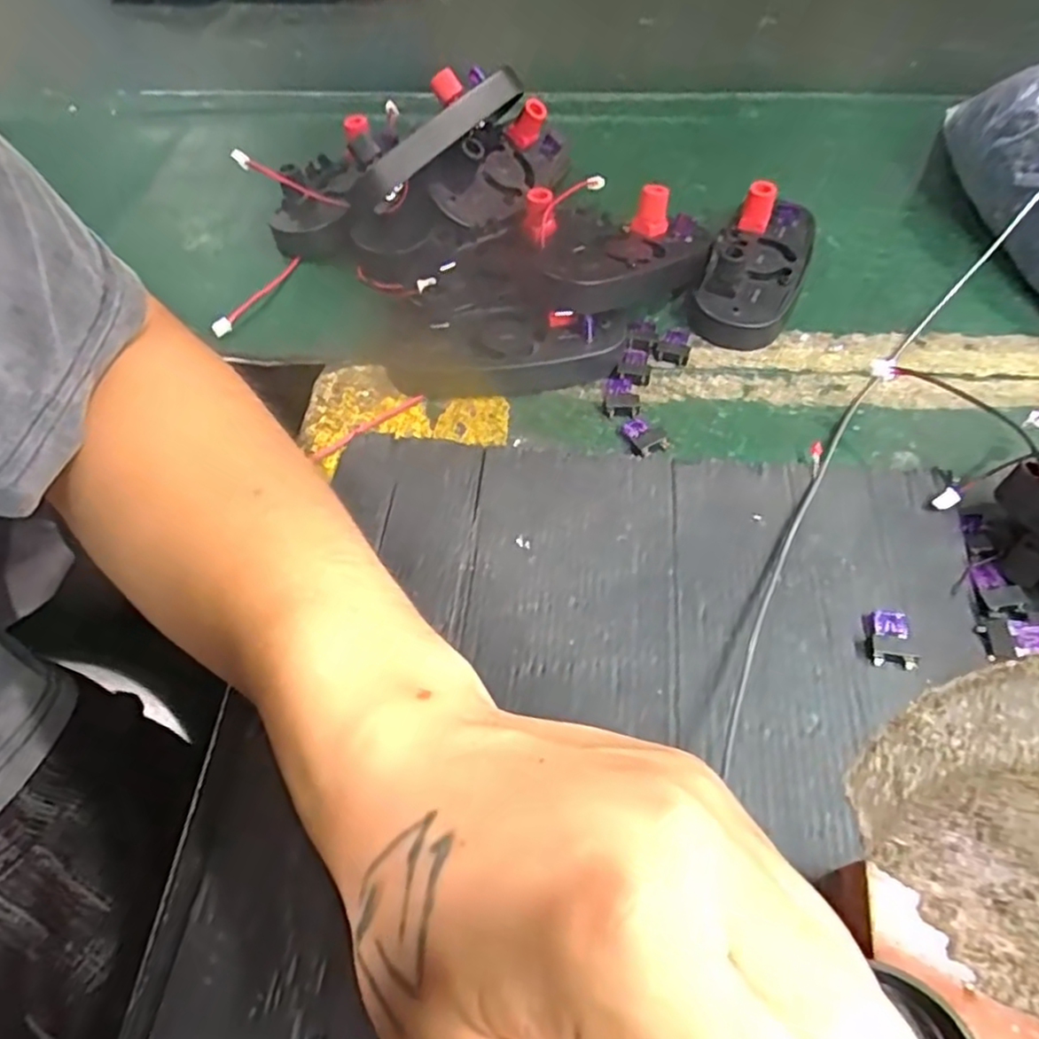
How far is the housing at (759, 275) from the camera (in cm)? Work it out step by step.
Edge pixels: (776, 184), (704, 340)
True span ≈ 9.0 cm
Apparent span = √((776 − 704)² + (340 − 184)²) = 172 px
Focal length ≈ 690 px
Depth = focal length × true span ÷ apparent span = 690 × 9.0 ÷ 172 = 36.1 cm
